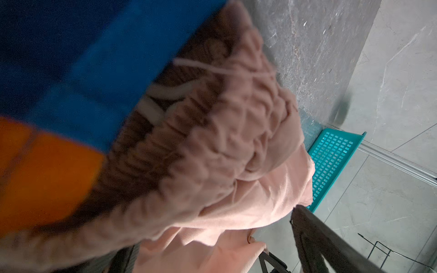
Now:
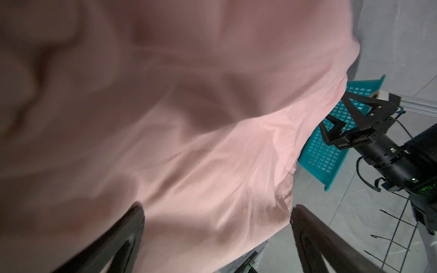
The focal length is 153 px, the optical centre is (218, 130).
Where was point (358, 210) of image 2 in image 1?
hidden
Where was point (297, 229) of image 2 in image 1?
on the gripper
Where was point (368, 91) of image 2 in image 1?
[350, 143]
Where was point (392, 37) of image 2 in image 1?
[377, 100]
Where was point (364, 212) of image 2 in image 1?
hidden
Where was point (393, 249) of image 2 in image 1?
out of view
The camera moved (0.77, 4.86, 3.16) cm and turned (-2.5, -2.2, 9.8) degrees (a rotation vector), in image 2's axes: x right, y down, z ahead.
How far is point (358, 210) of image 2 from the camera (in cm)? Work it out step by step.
In image 1: hidden, so can't triangulate
Estimated depth ≈ 61.0 cm
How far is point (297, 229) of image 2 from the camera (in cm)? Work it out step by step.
In image 1: it moves with the camera, so can't triangulate
Estimated depth ≈ 8.8 cm
